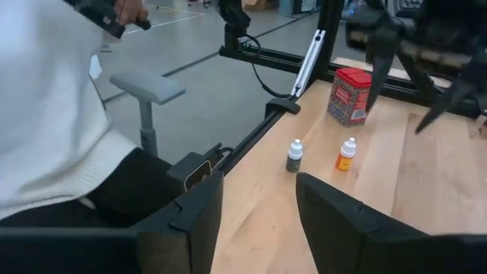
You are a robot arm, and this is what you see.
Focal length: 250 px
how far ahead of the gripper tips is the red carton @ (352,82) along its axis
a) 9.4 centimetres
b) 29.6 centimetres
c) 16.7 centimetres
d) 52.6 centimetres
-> b
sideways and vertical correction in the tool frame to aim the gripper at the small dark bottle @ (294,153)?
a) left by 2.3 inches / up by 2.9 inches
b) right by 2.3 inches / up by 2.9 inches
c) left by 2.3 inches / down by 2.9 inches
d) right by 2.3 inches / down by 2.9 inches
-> d
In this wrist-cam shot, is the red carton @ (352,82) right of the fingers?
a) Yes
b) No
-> a
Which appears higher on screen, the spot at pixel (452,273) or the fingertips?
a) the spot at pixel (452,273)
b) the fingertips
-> b
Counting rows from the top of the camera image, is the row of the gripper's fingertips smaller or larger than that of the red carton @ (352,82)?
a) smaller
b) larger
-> b
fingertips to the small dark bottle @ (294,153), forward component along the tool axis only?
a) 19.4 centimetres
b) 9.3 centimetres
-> a
